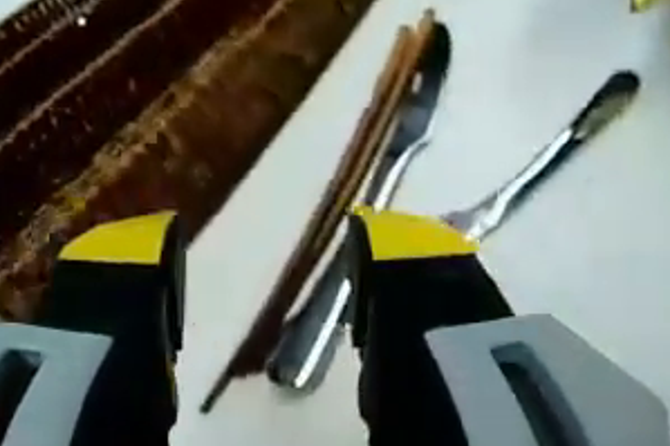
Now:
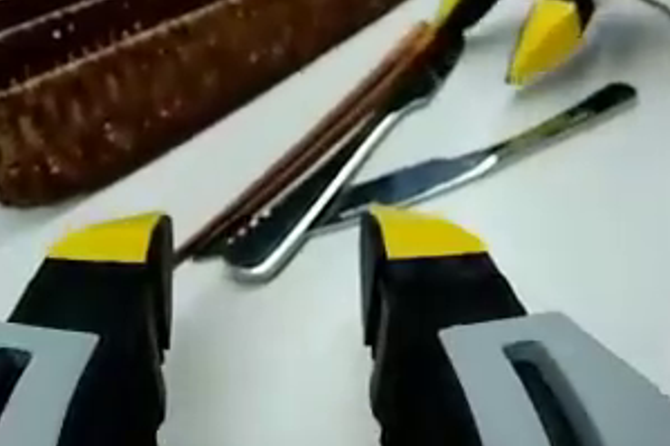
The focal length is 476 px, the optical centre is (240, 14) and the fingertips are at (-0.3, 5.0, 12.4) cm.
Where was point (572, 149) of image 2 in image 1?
[587, 165]
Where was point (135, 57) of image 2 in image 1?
[121, 188]
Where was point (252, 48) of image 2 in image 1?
[234, 119]
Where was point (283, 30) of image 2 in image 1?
[261, 88]
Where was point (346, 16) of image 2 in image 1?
[322, 44]
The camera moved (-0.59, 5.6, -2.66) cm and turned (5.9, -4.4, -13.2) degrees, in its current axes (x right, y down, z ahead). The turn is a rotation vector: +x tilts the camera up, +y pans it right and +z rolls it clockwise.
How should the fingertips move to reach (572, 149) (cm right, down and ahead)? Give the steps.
In image 1: (587, 165)
Lens distortion: too large to triangulate
Depth: about 16.3 cm
Right of the camera: about 14.4 cm
Down from the camera: about 5.8 cm
From the fingertips = (right, down, depth) - fingertips = (14.4, 5.8, 16.3) - (-0.3, 5.0, 12.4) = (14.7, 0.8, 3.9) cm
Would the fingertips close on that exact spot? no
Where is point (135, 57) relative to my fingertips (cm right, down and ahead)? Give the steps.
In image 1: (121, 188)
Lens distortion: large, but it mostly cancels out here
With the camera's turn undone = (121, 188) rotated by (-5.9, 4.4, 13.2) degrees = (112, 213)
Disparity in y = 213 - 57 = 156 px
Pixels from centre = 213 - 14 = 199 px
Depth = (focal length * move down - pixels from centre * move ahead) / disparity = (476 * 5.6 - 199 * (-2.66)) / 156 = (2665.6 - (-529.34)) / 156 = 3194.94 / 156 = 20.5 cm
Right of the camera = (x - centre x) * depth / focal length = (135 - 240) * 20.5 / 476 = -4.5 cm
Down from the camera = (y - centre y) * depth / focal length = (57 - 14) * 20.5 / 476 = 1.9 cm
From the fingertips = (right, down, depth) - fingertips = (-4.5, 1.9, 20.5) - (-0.3, 5.0, 12.4) = (-4.2, -3.1, 8.1) cm
Would the fingertips close on that exact spot? no
